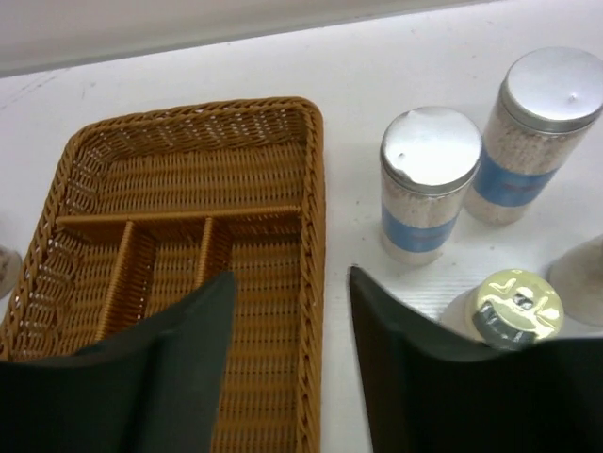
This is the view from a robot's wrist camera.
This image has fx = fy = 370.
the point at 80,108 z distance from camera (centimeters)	53.2
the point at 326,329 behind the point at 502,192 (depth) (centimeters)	4.5
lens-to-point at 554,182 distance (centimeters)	34.8
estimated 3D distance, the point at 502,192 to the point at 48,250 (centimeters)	42.6
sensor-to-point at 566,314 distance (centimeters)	30.1
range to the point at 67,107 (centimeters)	53.9
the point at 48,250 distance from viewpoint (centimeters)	37.1
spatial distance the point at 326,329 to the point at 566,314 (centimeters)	19.9
